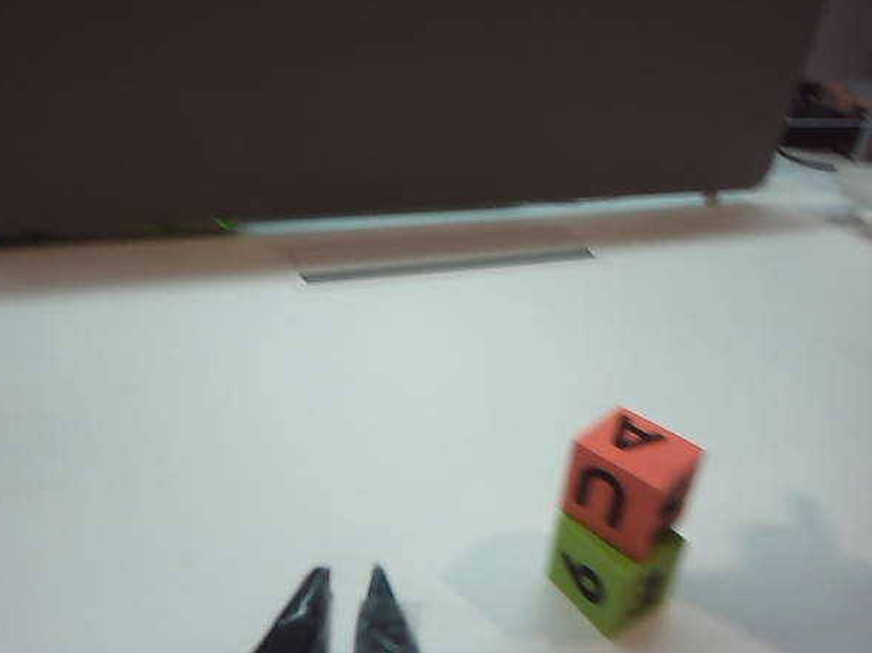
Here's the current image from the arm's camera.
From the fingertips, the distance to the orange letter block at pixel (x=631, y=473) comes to 0.273 m.
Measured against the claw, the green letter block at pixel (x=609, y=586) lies right.
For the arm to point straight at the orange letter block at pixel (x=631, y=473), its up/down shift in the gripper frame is 0.149 m down.
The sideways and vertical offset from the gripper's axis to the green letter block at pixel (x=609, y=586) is 0.112 m right and 0.215 m down.
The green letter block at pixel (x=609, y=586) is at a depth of 0.358 m.
